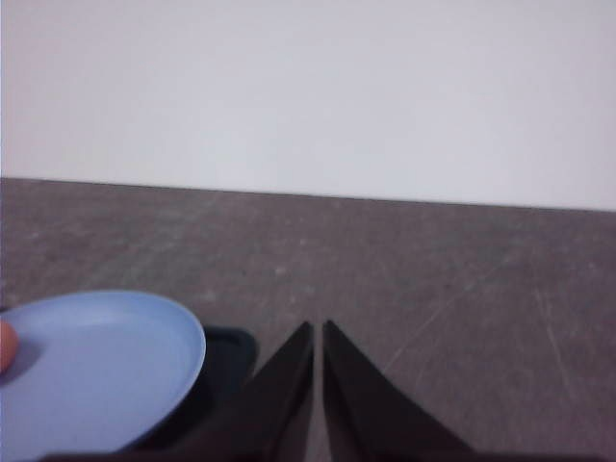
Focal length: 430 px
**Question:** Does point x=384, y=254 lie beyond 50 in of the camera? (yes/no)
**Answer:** No

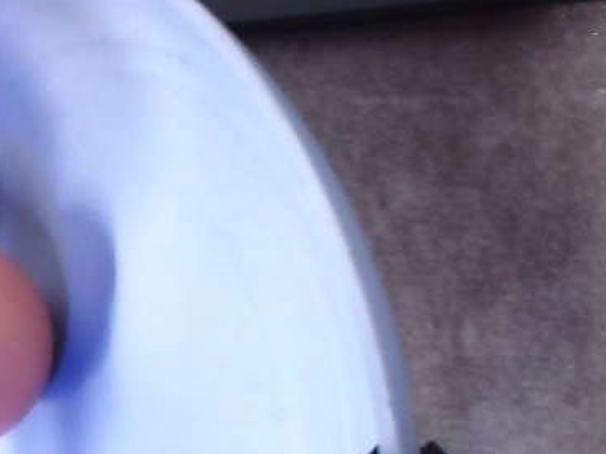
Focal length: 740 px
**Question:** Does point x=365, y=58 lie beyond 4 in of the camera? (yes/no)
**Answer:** Yes

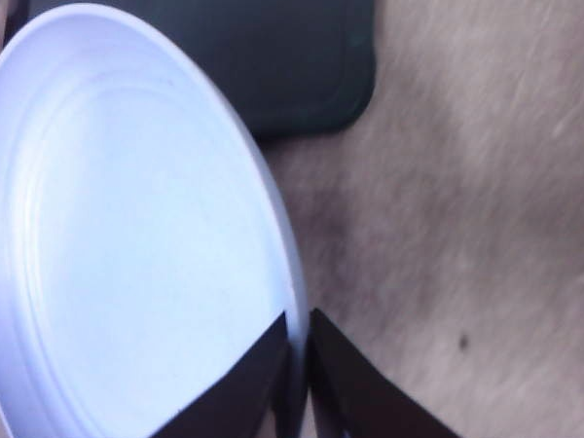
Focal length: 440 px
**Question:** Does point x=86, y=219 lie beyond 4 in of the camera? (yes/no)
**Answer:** Yes

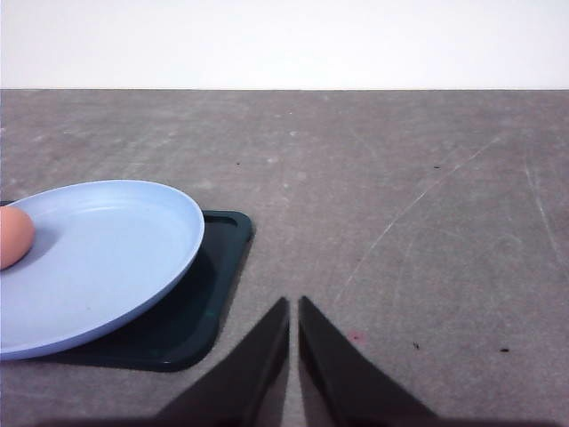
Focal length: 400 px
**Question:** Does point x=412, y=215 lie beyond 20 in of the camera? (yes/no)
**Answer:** No

